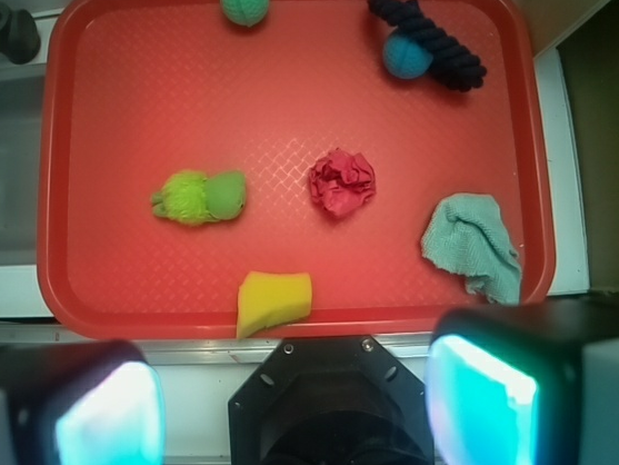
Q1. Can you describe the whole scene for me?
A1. Several small, soft-looking objects are spread out across a textured surface with raised edges, seen from above. They come in bright and dark colours and are spaced apart from one another. Dark equipment with glowing, bluish-white parts shows along the bottom of the view.

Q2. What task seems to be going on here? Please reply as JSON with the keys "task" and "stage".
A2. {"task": "possibly picking up objects from a tray", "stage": "nothing is visibly held yet"}

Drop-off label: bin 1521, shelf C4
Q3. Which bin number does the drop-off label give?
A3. Bin 1521

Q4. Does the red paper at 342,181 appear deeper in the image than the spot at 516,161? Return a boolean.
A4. false

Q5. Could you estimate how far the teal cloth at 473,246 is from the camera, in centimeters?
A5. approximately 28.1 cm

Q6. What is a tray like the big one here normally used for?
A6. Carrying or holding items

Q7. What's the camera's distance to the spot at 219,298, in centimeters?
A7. approximately 29.1 cm

